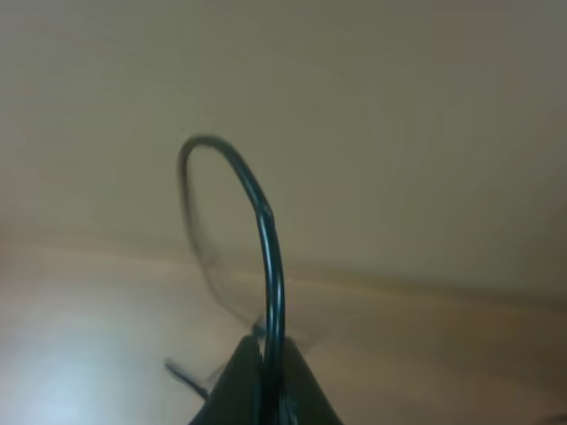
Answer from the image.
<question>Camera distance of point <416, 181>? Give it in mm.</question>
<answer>544</answer>
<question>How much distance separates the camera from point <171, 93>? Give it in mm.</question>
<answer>524</answer>
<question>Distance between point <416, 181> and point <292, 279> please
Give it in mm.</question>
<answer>271</answer>
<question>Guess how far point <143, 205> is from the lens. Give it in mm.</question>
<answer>718</answer>
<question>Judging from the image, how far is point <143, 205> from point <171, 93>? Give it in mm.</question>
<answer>265</answer>
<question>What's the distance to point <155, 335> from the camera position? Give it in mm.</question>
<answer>635</answer>
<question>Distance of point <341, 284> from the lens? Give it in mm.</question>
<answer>680</answer>
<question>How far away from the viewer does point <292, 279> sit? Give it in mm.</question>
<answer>691</answer>
